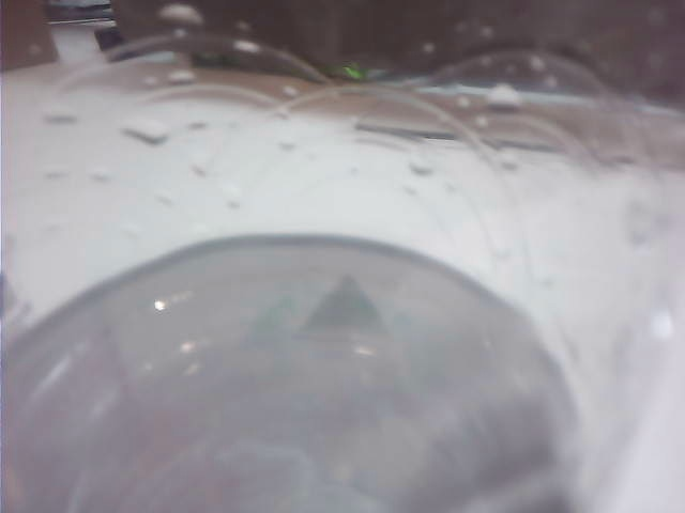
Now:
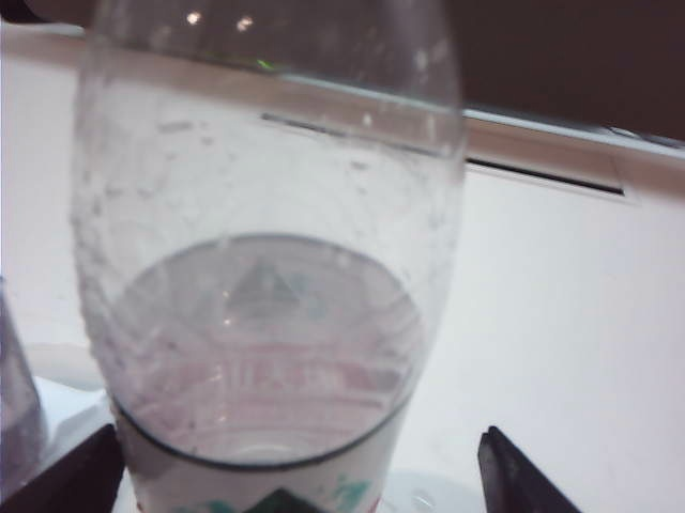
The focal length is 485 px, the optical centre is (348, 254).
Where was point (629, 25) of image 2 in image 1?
out of view
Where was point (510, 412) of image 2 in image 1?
out of view
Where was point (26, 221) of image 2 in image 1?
[109, 262]
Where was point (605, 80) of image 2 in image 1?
out of view
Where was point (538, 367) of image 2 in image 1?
out of view
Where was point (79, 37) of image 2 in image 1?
[169, 66]
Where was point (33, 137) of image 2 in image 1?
[122, 168]
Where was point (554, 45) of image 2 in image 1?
out of view
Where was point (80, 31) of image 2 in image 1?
[171, 60]
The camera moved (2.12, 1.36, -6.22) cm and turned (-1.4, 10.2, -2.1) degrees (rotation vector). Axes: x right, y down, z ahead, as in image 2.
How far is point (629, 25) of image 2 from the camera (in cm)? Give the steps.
Match in image 1: out of view, so can't triangulate
Estimated depth: about 48.4 cm
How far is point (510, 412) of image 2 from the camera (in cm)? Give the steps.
Match in image 1: out of view, so can't triangulate
Estimated depth: about 24.2 cm
